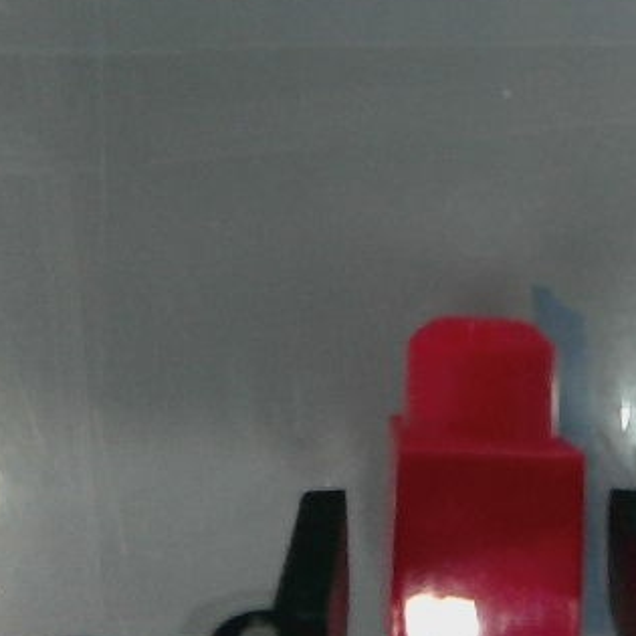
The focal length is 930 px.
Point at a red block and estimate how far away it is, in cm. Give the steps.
Position in the image: (487, 527)
Opposite edges: (395, 497), (581, 499)
Apparent size = √((581 − 395)² + (499 − 497)²) = 186 px
True size ≈ 2.9 cm
Distance from the camera = focal length × true size ÷ apparent size = 930 × 2.9 ÷ 186 = 14.5 cm
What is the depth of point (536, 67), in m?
0.18
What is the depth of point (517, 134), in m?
0.18
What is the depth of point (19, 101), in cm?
18.0
